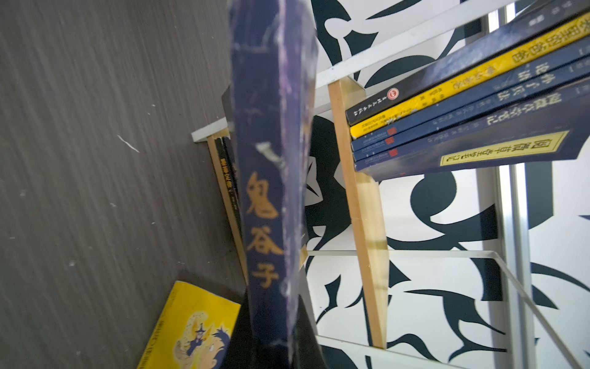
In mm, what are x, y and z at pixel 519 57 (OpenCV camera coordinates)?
(157, -80, 137)

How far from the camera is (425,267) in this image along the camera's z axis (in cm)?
46.0

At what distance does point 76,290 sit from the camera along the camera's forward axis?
6.89 inches

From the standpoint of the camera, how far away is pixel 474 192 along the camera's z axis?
1.288 ft

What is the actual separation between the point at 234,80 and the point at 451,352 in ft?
2.28

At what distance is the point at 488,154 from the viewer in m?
0.22

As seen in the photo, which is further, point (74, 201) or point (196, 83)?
point (196, 83)

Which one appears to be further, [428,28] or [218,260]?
[218,260]

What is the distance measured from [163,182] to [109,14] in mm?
173

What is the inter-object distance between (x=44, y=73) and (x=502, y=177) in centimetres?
59.6

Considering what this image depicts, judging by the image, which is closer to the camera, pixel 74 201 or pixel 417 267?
pixel 74 201

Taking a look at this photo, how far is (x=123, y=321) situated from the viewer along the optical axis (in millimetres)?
201

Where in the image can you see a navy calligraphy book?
[265, 192]

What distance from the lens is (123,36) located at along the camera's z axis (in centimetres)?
22.8

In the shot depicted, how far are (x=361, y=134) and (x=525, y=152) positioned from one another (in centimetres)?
17.2

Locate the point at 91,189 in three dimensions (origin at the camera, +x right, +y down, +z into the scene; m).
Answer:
(-0.175, 0.002, 0.191)

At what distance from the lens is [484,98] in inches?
5.77

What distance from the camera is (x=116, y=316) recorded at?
0.20m
